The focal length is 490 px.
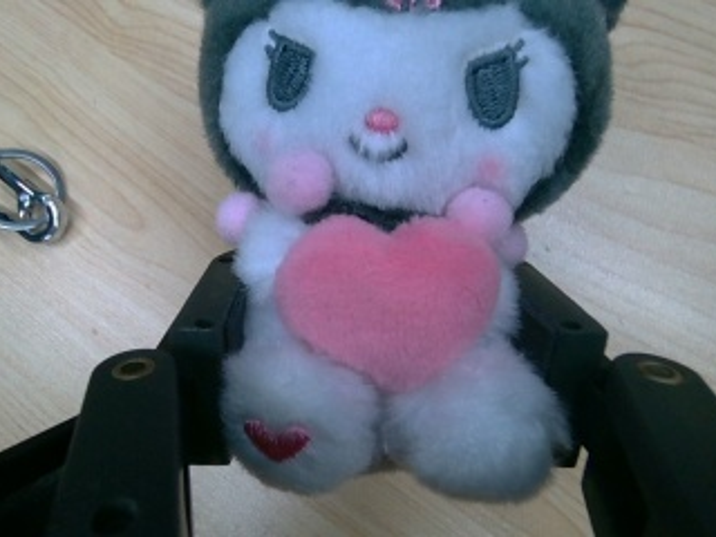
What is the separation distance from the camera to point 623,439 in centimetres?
6.5

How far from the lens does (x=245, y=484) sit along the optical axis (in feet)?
0.519

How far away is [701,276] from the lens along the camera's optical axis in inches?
6.62

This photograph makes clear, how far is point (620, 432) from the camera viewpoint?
0.065 metres

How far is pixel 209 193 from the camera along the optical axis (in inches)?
6.75

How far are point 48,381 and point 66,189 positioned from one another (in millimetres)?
70

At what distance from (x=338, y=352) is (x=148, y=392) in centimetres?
2.7

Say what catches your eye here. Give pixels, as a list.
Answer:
- small plush doll [390,224]

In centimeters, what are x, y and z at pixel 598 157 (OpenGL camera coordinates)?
(8.3, 3.8, -17.4)

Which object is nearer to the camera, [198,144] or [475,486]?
[475,486]

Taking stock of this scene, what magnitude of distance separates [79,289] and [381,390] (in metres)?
0.139

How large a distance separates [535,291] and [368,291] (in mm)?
36

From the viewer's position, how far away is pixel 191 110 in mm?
176

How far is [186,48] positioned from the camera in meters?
0.179

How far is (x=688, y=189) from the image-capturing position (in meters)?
0.172

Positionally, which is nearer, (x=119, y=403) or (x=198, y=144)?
(x=119, y=403)

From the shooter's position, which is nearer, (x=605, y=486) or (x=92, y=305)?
(x=605, y=486)

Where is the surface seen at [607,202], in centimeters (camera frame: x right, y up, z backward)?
(8.5, 2.3, -17.1)
